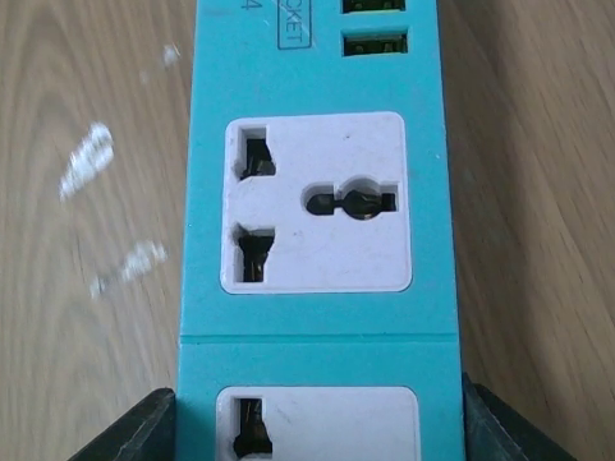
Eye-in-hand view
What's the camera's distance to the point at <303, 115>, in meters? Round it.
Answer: 0.10
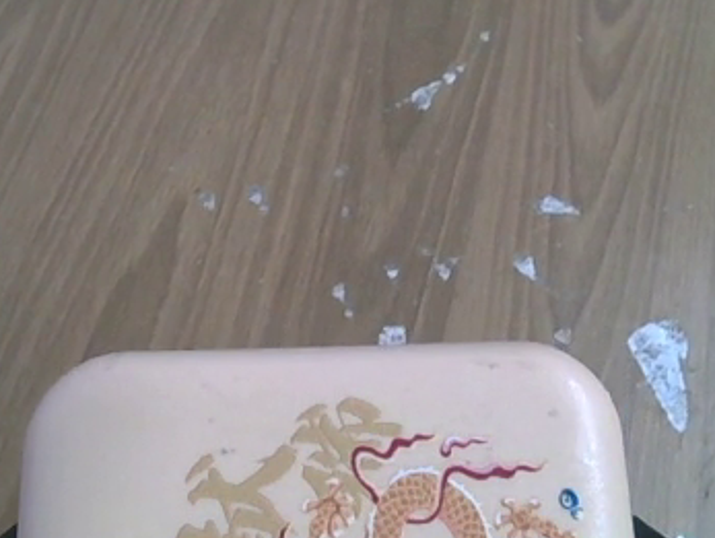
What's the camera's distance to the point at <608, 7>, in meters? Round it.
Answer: 0.30
